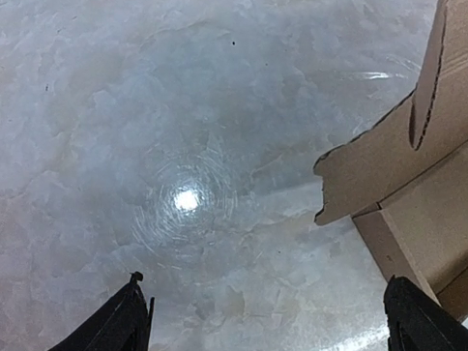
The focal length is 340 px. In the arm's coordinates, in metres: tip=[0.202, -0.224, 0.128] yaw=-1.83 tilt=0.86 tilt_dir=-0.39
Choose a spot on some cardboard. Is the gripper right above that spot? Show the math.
Cardboard: at (442, 198)
Spot straight below the gripper: (238, 281)
Error right in the image ≈ 0.161 m
Error up in the image ≈ 0.051 m
Image right, in the arm's axes = (cos(yaw), sin(yaw)) = (cos(-1.83), sin(-1.83)) = (-0.256, -0.967)
Image up, in the arm's axes = (-sin(yaw), cos(yaw)) = (0.967, -0.256)
Move = error right × image right + error up × image up = 0.161 × (-0.256, -0.967) + 0.051 × (0.967, -0.256) = (0.008, -0.169) m
Goal = tip + move = (0.202, -0.224) + (0.008, -0.169) = (0.210, -0.393) m
Length of the move = √(0.008² + (-0.169)²) = 0.169 m
Lined up (within 0.02 m)? 0.169 ≥ 0.02, so no
